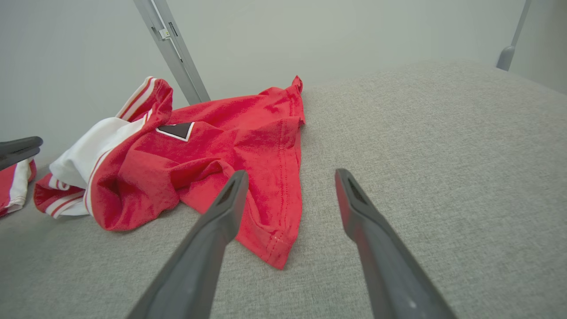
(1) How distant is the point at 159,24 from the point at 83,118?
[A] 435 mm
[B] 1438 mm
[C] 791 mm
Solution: A
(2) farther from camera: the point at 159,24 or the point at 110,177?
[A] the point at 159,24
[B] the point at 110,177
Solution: A
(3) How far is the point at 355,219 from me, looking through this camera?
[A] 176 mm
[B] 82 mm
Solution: B
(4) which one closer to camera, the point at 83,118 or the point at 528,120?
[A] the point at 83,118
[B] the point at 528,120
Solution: B
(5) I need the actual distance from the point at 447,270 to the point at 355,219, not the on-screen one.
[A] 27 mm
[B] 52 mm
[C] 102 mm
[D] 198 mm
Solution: C
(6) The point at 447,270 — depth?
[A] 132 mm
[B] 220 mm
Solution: A
